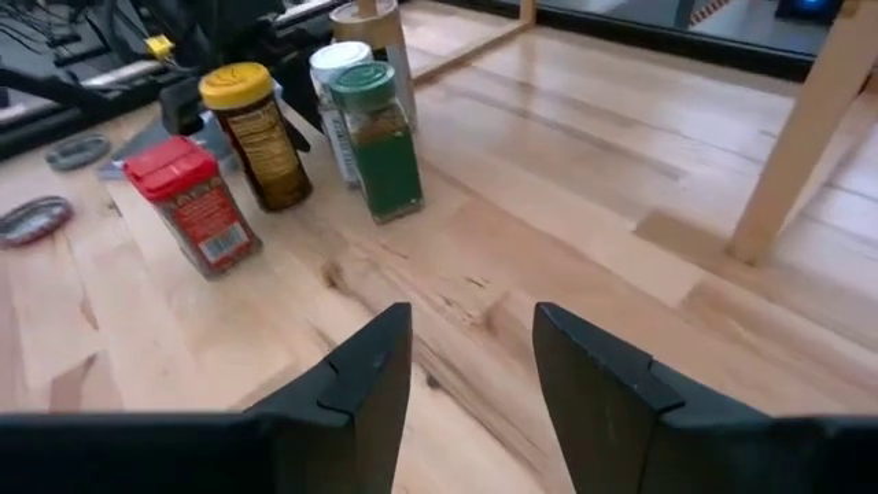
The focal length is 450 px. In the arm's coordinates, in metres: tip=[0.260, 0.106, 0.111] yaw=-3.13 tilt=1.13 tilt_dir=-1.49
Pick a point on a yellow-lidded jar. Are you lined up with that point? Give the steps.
Yellow-lidded jar: pixel (236, 88)
Going straight down, the gripper lands at: (505, 483)
Gap right in the image ≈ -0.151 m
Gap up in the image ≈ 0.220 m
Image right, in the arm's axes = (cos(yaw), sin(yaw)) = (cos(-3.13), sin(-3.13)) = (-1.000, -0.012)
Image up, in the arm's axes = (-sin(yaw), cos(yaw)) = (0.012, -1.000)
Move = gap right × image right + gap up × image up = -0.151 × (-1.000, -0.012) + 0.220 × (0.012, -1.000) = (0.154, -0.218) m
Target = tip + move = (0.260, 0.106) + (0.154, -0.218) = (0.414, -0.112) m
Distance to move = √(0.154² + (-0.218)²) = 0.267 m
Lined up (within 0.02 m)? 0.267 ≥ 0.02, so no
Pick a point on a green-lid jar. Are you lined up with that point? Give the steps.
Green-lid jar: pixel (364, 89)
Going straight down, the gripper lands at: (505, 483)
Gap right in the image ≈ -0.062 m
Gap up in the image ≈ 0.197 m
Image right, in the arm's axes = (cos(yaw), sin(yaw)) = (cos(-3.13), sin(-3.13)) = (-1.000, -0.012)
Image up, in the arm's axes = (-sin(yaw), cos(yaw)) = (0.012, -1.000)
Move = gap right × image right + gap up × image up = -0.062 × (-1.000, -0.012) + 0.197 × (0.012, -1.000) = (0.064, -0.196) m
Target = tip + move = (0.260, 0.106) + (0.064, -0.196) = (0.324, -0.090) m
Distance to move = √(0.064² + (-0.196)²) = 0.206 m
Lined up (within 0.02 m)? 0.206 ≥ 0.02, so no
